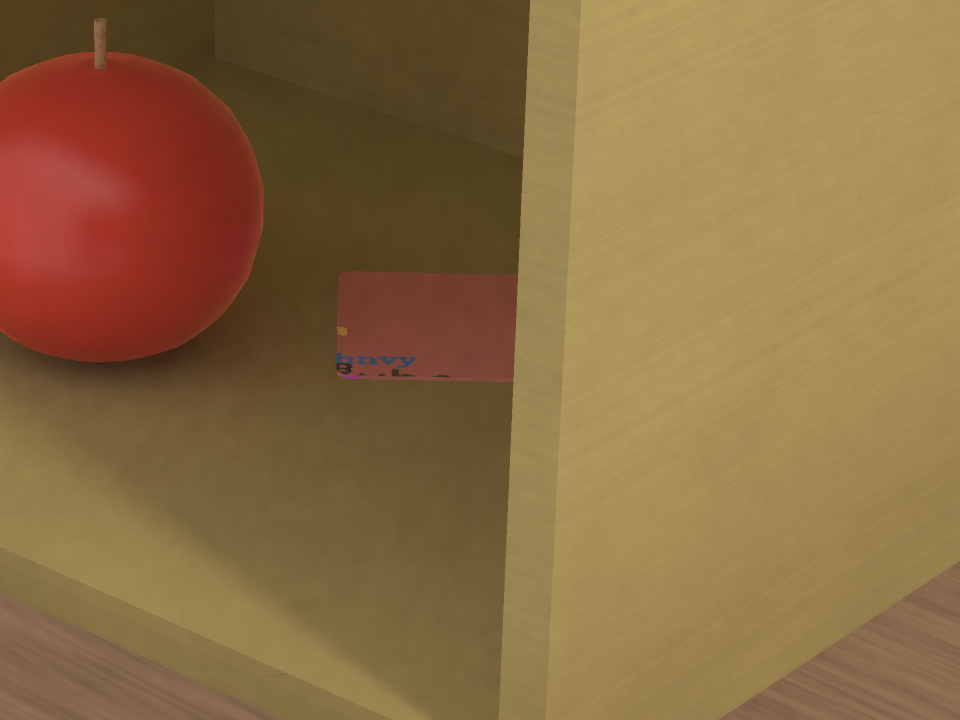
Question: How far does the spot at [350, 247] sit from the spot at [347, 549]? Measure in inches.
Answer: Approx. 5.7 inches.

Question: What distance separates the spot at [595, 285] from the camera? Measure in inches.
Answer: Approx. 23.7 inches.

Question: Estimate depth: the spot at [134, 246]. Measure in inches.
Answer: Approx. 29.4 inches.

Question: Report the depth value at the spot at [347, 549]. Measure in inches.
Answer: Approx. 28.0 inches.

